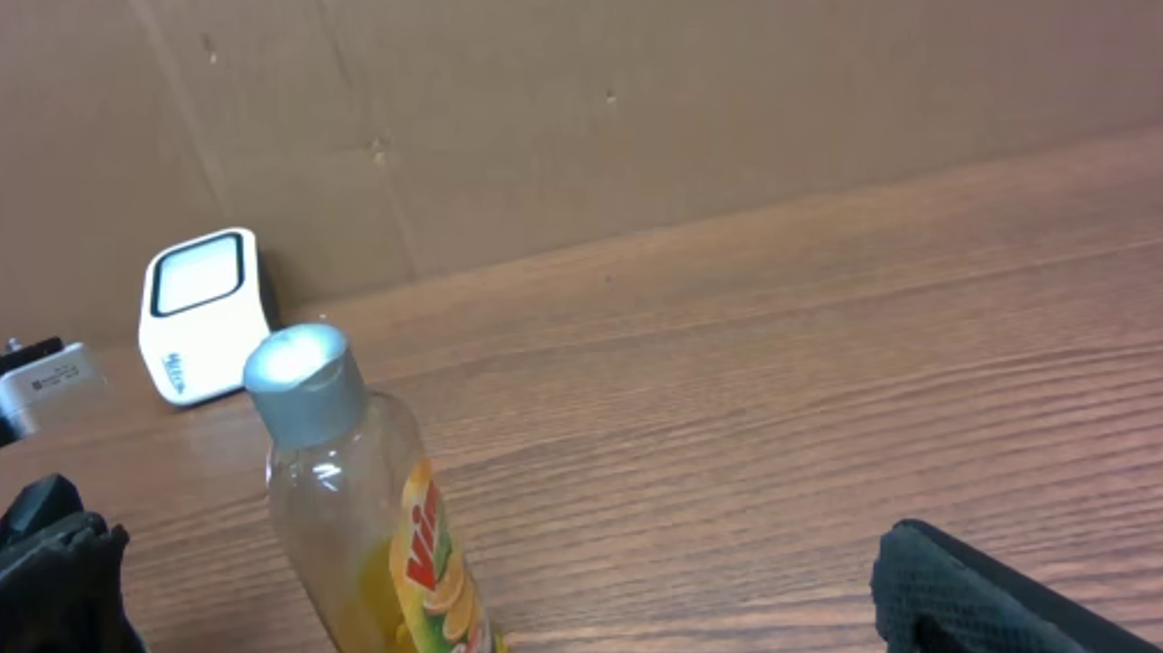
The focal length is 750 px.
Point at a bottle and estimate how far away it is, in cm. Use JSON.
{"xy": [376, 559], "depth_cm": 22.3}
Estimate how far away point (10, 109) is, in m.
0.619
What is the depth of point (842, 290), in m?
0.468
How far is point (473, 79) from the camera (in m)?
0.580
